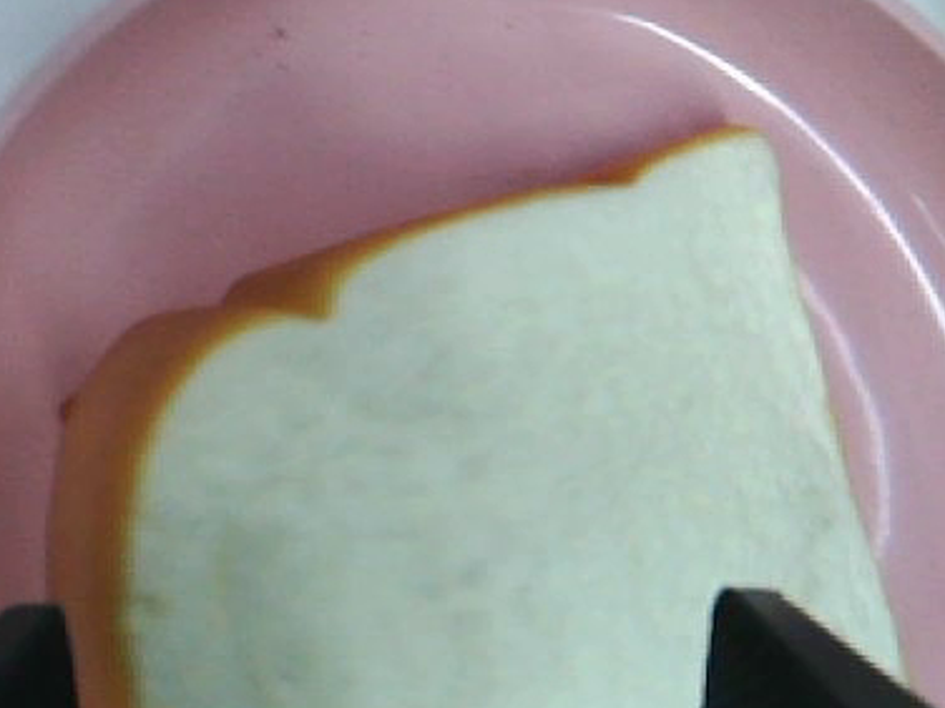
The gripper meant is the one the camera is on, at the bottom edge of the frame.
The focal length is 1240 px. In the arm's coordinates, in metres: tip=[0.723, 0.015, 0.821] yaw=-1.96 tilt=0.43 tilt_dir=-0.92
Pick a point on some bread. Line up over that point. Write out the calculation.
Bread: at (405, 513)
Where the gripper would land: (301, 600)
Error right in the picture ≈ 0.014 m
Error up in the picture ≈ 0.010 m
Picture right, in the arm's axes = (cos(yaw), sin(yaw)) = (cos(-1.96), sin(-1.96)) = (-0.379, -0.925)
Picture up, in the arm's axes = (-sin(yaw), cos(yaw)) = (0.925, -0.379)
Move = error right * picture right + error up * picture up = 0.014 * (-0.379, -0.925) + 0.010 * (0.925, -0.379) = (0.004, -0.017) m
Target = tip + move = (0.723, 0.015) + (0.004, -0.017) = (0.727, -0.002) m
Length of the move = sqrt(0.004^2 + (-0.017)^2) = 0.017 m
Already lined up (within 0.02 m)? 0.017 < 0.02, so yes
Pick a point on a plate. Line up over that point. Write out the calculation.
Plate: at (400, 48)
Where the gripper would land: (301, 600)
Error right in the picture ≈ 0.022 m
Error up in the picture ≈ 0.083 m
Picture right, in the arm's axes = (cos(yaw), sin(yaw)) = (cos(-1.96), sin(-1.96)) = (-0.379, -0.925)
Picture up, in the arm's axes = (-sin(yaw), cos(yaw)) = (0.925, -0.379)
Move = error right * picture right + error up * picture up = 0.022 * (-0.379, -0.925) + 0.083 * (0.925, -0.379) = (0.068, -0.052) m
Target = tip + move = (0.723, 0.015) + (0.068, -0.052) = (0.791, -0.037) m
Length of the move = sqrt(0.068^2 + (-0.052)^2) = 0.086 m
Already lined up (within 0.02 m)? 0.086 >= 0.02, so no
